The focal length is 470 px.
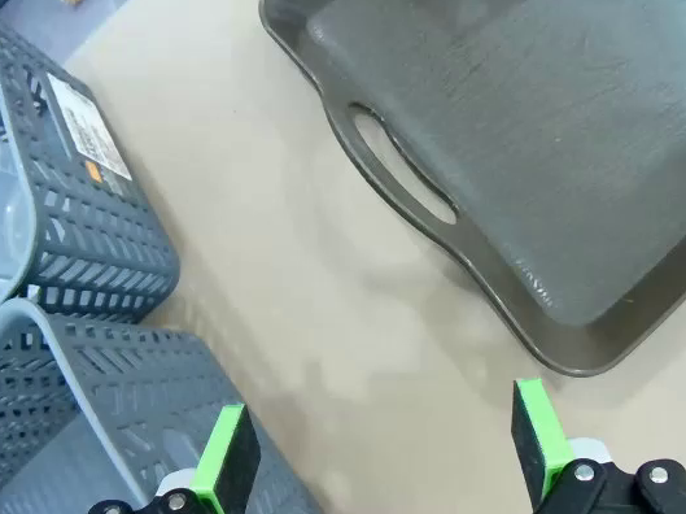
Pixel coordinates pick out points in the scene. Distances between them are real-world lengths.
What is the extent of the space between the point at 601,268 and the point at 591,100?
94mm

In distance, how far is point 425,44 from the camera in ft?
0.839

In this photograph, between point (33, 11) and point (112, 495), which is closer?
point (112, 495)

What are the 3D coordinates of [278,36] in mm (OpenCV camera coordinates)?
(-37, -127, 251)

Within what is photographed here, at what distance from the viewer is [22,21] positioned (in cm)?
170.3

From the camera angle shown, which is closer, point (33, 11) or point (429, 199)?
point (429, 199)

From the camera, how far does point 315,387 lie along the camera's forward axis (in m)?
0.250

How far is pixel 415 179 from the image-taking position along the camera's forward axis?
0.248 meters

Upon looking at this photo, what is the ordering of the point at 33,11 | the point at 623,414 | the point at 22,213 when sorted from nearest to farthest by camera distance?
the point at 623,414, the point at 22,213, the point at 33,11

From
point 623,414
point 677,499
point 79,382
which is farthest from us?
point 623,414

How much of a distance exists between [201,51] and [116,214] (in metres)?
0.139

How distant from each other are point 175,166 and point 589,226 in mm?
249

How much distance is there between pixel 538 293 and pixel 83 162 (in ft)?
0.824

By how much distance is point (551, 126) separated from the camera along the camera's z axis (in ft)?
0.769

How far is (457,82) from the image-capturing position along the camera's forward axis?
249 millimetres

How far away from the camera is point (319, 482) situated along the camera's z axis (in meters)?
0.243

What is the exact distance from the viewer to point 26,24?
1.690 metres

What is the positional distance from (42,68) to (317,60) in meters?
0.179

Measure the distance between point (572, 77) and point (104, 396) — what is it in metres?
0.278

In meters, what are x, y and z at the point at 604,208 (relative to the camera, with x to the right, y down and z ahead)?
(0.139, -0.027, 0.223)

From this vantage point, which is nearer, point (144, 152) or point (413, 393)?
point (413, 393)

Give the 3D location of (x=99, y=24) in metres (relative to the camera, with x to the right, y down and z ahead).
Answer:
(-0.965, -0.938, 1.543)

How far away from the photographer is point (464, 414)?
0.231m
